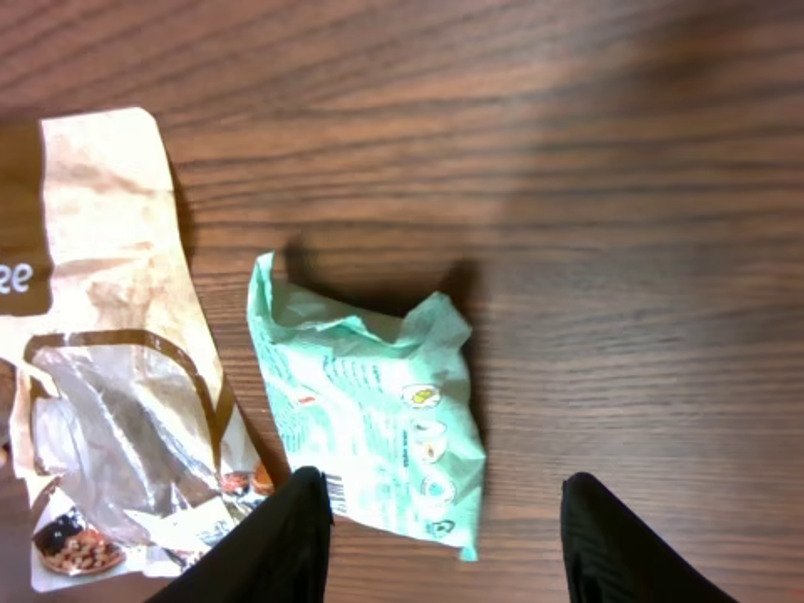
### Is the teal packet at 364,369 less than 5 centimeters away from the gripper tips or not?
No.

